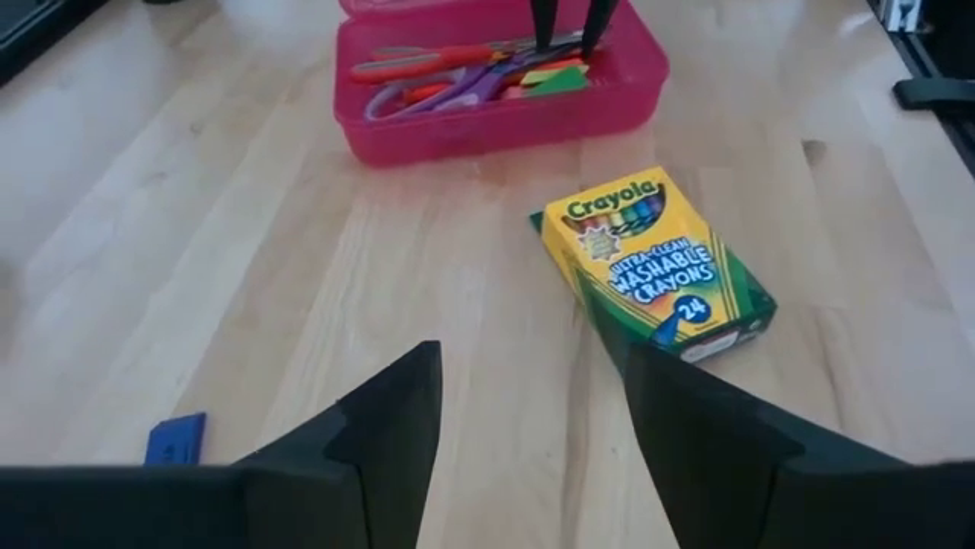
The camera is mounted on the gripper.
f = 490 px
quick one: does the pink case located at (x=600, y=109) move right or left to get to the small blue eraser?
Answer: Left.
Which side of the image would the small blue eraser move toward on its way to the yellow-green crayon box located at (x=668, y=292), the left or the right?
Answer: Right.
is the yellow-green crayon box located at (x=668, y=292) less than 100 mm across
Answer: Yep.
With the yellow-green crayon box located at (x=668, y=292) as the fixed target, is the pink case located at (x=600, y=109) moved down or up in the image?
Answer: Down.
